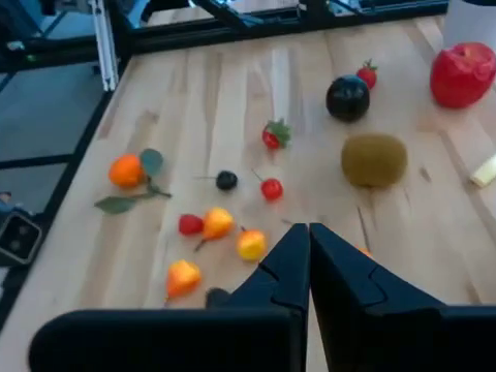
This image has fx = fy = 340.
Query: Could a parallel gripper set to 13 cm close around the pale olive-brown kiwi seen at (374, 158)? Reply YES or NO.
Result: YES
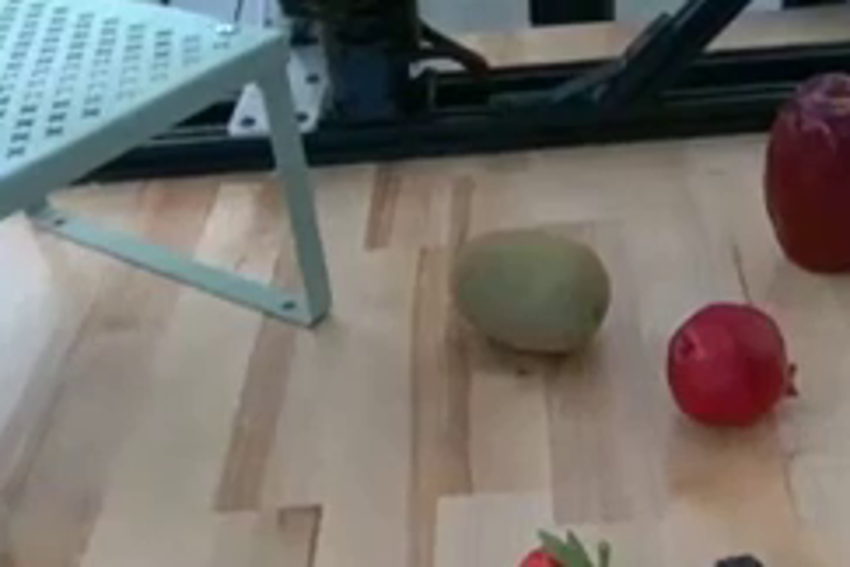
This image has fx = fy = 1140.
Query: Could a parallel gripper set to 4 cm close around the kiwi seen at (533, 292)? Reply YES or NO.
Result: NO
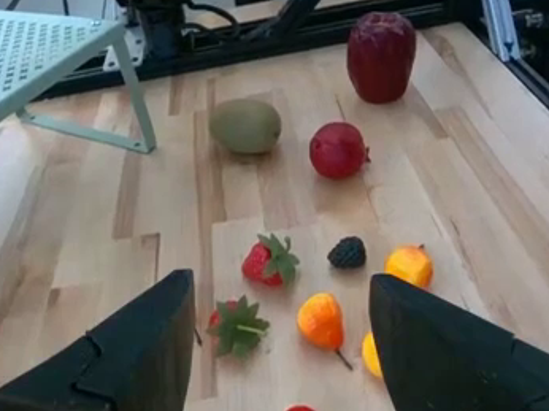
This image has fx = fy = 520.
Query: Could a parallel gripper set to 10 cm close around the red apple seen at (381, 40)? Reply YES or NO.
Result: YES
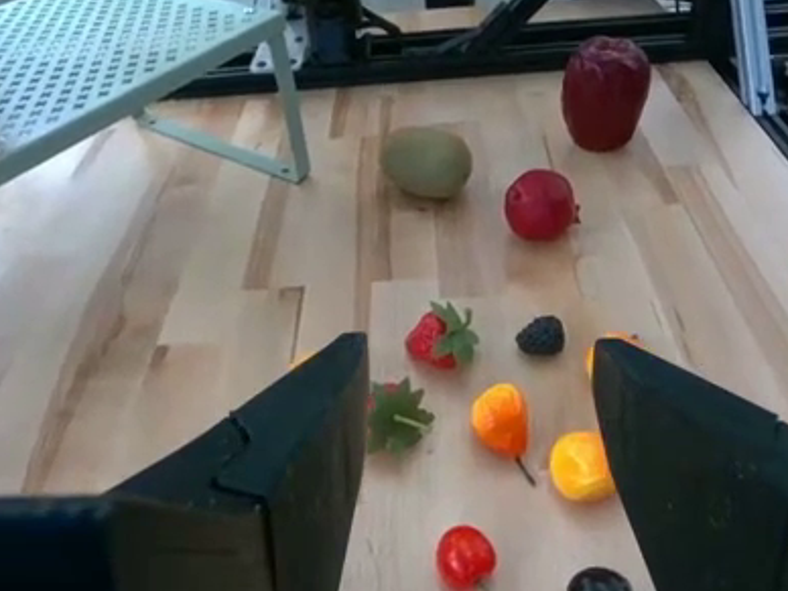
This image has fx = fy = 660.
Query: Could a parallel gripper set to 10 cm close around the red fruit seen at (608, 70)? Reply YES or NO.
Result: YES
